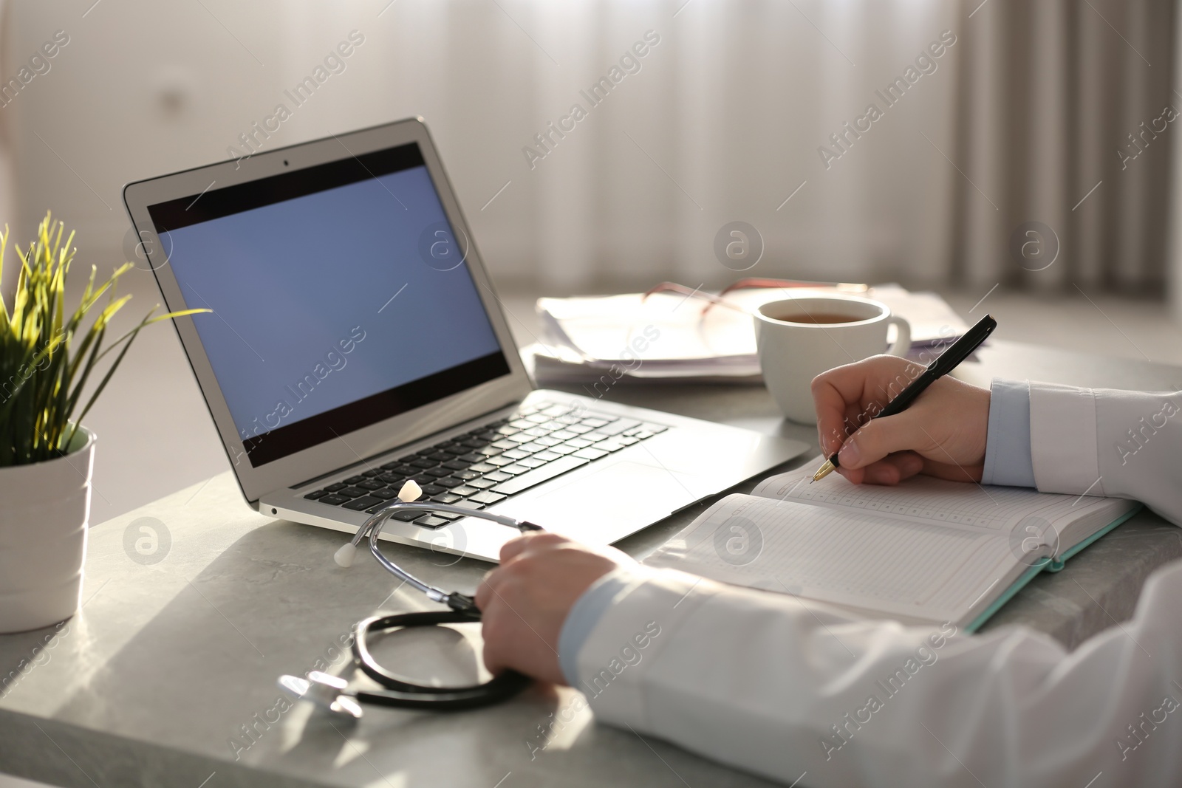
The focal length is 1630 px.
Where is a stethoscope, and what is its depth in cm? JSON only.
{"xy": [385, 624], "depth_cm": 75.5}
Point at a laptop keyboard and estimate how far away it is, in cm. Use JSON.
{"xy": [492, 462], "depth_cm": 94.2}
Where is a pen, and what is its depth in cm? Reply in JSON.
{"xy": [928, 378], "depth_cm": 90.8}
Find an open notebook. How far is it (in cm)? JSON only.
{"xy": [889, 543], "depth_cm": 80.8}
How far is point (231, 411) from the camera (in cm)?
90.8
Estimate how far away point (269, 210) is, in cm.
96.0
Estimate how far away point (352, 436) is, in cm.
95.6
